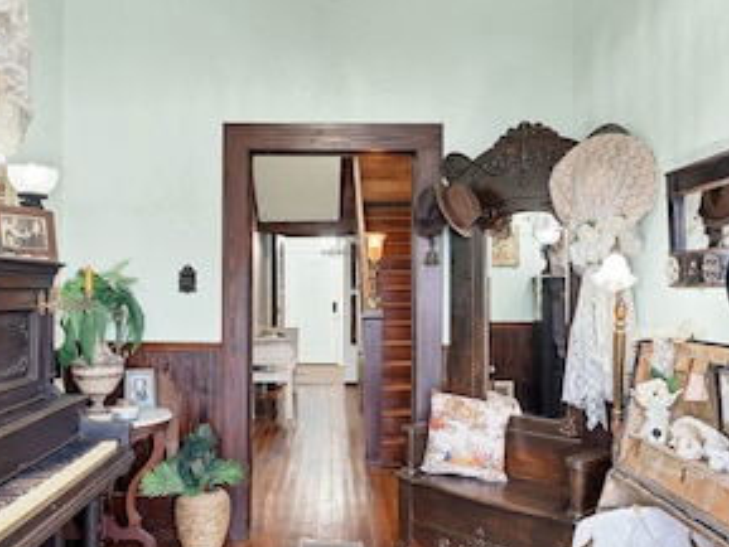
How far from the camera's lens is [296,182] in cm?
831

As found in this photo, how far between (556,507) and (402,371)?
3071 millimetres

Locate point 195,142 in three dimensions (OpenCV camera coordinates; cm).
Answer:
(-98, -75, 416)

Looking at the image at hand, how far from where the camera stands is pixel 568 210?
11.2ft

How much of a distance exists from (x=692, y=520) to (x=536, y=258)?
2.16m

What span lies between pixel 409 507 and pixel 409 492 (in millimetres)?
78

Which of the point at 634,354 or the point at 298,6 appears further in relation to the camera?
the point at 298,6

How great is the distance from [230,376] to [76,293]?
48.4 inches

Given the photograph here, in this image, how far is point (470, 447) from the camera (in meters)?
3.56

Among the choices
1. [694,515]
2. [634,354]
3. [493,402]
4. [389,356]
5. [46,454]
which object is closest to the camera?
[694,515]

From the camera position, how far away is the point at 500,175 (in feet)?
13.1

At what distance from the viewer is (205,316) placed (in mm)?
4123

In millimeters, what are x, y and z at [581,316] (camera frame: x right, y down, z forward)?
(995, 206, 3362)

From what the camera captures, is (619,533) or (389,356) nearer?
(619,533)

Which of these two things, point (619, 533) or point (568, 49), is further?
point (568, 49)

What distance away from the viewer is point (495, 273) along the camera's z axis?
408 centimetres

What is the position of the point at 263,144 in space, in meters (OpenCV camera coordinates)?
(-0.59, -0.73, 4.18)

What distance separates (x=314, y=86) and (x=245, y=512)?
2475mm

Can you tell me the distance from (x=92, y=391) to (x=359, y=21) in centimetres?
258

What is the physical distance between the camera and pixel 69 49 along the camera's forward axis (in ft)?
13.6

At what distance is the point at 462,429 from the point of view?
3.61 metres

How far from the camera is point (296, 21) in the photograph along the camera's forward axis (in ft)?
13.9

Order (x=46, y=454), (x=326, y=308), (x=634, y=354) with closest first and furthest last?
(x=46, y=454) < (x=634, y=354) < (x=326, y=308)
